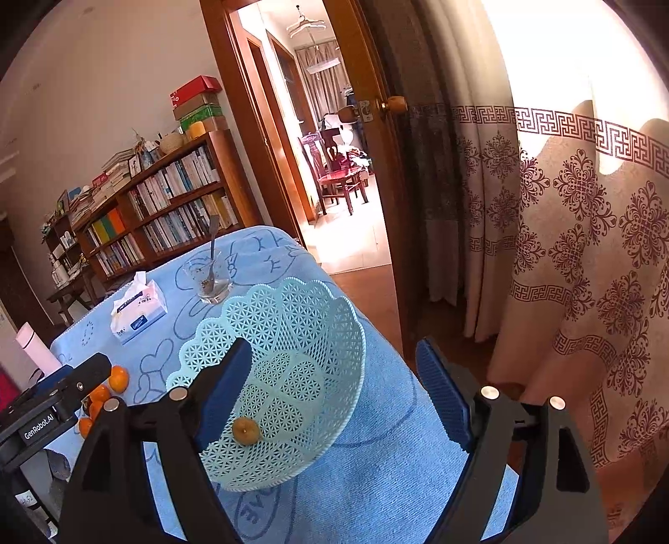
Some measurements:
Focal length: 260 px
the spot at pixel (325,201) depth (centimeters)	303.0
nearest to cam (the spot at pixel (158,396)|the spot at pixel (220,133))	spot at pixel (158,396)
closer to viewer the spot at pixel (282,393) vs the spot at pixel (228,216)	spot at pixel (282,393)
depth reading for the spot at pixel (320,89) (centimeters)	400.3
3D dist the spot at pixel (325,201) to the spot at pixel (320,89) (centimeters)	284.0
